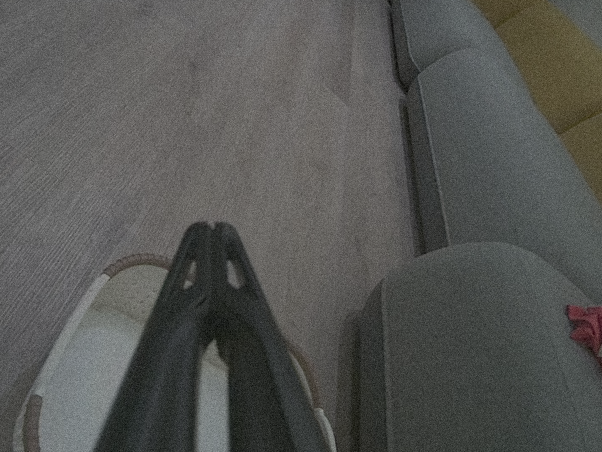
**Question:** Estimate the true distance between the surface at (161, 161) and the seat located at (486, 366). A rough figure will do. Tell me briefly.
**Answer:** Around 569 mm, point to point.

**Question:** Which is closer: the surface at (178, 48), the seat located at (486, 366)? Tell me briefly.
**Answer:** Should be the seat located at (486, 366).

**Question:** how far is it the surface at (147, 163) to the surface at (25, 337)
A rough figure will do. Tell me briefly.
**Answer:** My estimate is 339 mm.

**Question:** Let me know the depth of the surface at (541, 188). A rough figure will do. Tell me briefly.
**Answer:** Roughly 1076 mm from the viewpoint.

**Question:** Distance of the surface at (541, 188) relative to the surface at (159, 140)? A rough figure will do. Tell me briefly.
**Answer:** roughly 898 mm

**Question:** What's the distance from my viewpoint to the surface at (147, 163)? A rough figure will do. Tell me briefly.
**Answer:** 667 mm.

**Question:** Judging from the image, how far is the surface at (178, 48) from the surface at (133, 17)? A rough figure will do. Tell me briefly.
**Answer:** Just about 119 mm.

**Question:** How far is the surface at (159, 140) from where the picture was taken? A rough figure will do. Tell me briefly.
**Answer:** About 711 mm from the camera.

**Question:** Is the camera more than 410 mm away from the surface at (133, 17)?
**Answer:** yes

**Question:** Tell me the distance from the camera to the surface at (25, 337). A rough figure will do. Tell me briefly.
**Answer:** About 427 mm.

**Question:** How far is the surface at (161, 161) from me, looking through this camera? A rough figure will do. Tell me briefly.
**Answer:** Approximately 692 mm.

